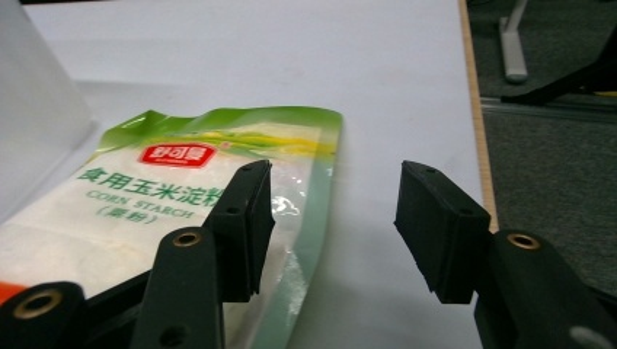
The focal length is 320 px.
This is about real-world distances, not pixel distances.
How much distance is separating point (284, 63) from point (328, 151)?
0.12 metres

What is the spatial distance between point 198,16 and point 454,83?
0.918 feet

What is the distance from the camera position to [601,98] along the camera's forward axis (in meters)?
1.07

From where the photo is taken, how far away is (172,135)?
18.4 cm

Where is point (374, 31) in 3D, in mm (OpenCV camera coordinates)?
(57, -123, 271)

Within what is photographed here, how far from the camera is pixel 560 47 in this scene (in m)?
1.30

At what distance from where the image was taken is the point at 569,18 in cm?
142.6

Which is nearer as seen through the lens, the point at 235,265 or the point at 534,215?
the point at 235,265

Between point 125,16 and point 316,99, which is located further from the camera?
point 125,16

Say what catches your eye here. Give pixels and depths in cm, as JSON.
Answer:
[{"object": "corn starch pouch", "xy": [156, 211], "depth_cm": 13.4}]

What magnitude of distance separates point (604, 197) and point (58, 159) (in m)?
1.16

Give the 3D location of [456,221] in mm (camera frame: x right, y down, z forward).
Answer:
(34, 11, 72)

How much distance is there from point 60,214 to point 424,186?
143mm

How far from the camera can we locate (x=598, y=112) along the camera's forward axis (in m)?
1.04

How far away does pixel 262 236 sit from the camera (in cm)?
8.9

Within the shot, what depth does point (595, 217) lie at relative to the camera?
0.81 meters

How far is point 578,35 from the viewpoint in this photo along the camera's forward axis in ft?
4.38

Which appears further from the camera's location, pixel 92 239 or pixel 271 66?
pixel 271 66
